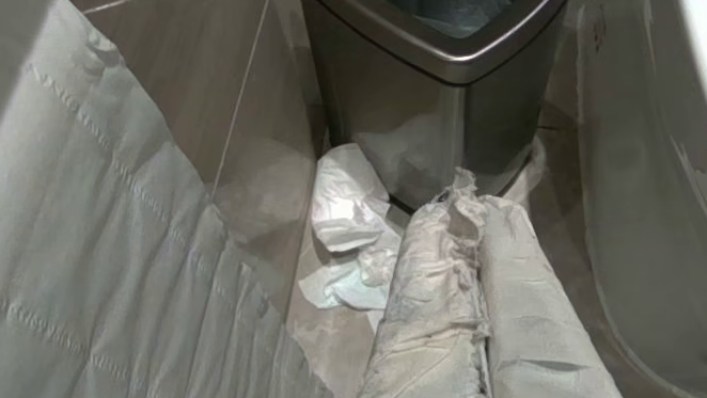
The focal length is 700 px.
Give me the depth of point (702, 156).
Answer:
Point (702, 156) sits about 40.4cm away.
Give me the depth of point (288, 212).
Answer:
Point (288, 212) sits about 76.9cm away.
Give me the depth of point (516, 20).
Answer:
Point (516, 20) sits about 57.6cm away.
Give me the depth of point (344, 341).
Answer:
Point (344, 341) sits about 77.5cm away.
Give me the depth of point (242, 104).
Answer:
Point (242, 104) sits about 60.4cm away.
